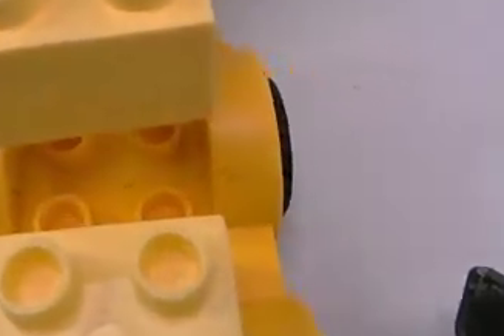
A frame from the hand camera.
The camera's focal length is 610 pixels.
Prompt: Is the block seen at 76,26 left or right of the robot hand?
Response: Left

Prompt: Which direction along the image's vertical axis must the gripper shift to point at the block seen at 76,26?
Response: Up

